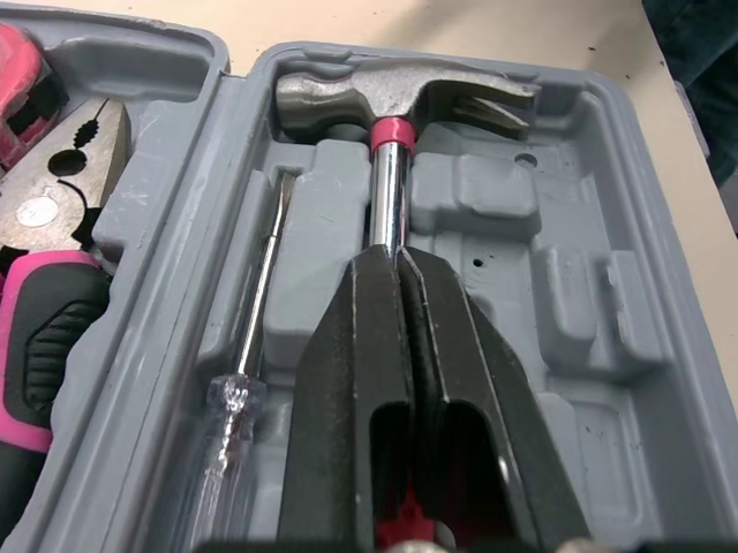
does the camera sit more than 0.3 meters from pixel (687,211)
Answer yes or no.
no
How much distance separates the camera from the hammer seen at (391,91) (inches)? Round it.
5 inches.
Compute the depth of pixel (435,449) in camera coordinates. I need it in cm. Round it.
6 centimeters.
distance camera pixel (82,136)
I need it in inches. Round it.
5 inches or so.
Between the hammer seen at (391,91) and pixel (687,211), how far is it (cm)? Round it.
~11 centimeters
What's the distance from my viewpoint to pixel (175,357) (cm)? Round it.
Roughly 9 centimeters.
